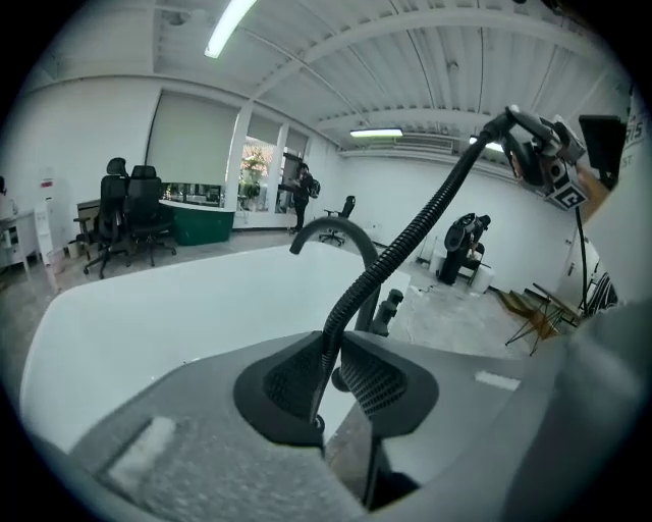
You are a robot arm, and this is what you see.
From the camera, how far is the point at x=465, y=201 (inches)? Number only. 104.1
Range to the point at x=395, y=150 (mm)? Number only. 3082
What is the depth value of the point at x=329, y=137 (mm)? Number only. 3399
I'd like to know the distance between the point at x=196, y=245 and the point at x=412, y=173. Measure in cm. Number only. 469.8
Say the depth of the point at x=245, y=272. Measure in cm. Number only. 68.1
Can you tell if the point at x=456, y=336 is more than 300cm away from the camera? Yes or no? No
